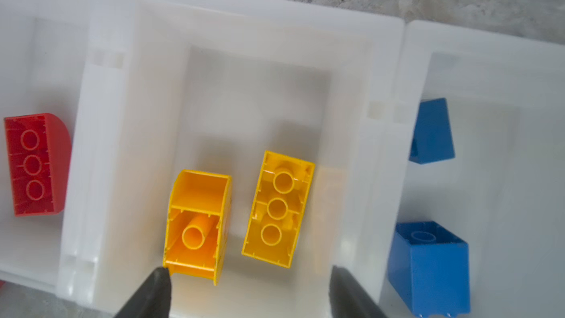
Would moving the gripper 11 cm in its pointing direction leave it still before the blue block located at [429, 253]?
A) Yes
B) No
B
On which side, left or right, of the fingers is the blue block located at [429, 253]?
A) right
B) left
A
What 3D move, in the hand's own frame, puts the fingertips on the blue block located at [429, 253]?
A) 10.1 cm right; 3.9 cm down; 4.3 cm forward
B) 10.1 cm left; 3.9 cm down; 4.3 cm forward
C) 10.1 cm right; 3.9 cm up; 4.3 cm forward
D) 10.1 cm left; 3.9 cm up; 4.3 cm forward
A
